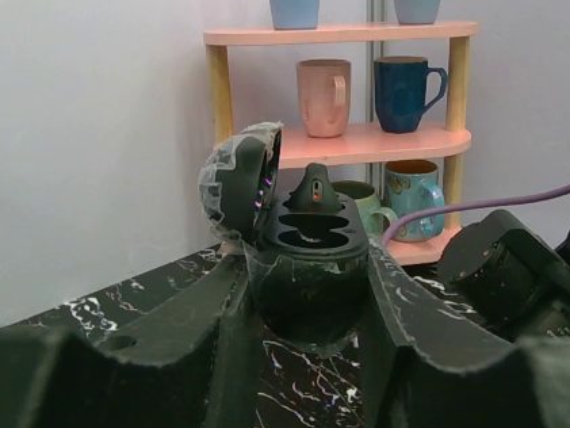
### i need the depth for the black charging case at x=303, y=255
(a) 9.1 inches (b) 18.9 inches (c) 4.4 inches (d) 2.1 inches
c

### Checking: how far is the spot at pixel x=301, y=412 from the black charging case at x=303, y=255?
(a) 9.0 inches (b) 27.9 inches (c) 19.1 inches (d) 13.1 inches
c

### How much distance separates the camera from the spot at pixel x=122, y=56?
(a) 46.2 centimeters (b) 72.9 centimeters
b

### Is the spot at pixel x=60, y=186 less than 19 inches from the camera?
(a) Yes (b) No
b

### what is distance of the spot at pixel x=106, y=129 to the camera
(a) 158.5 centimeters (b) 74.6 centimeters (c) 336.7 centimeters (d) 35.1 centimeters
b

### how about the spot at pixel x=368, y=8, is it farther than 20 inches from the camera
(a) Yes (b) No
a

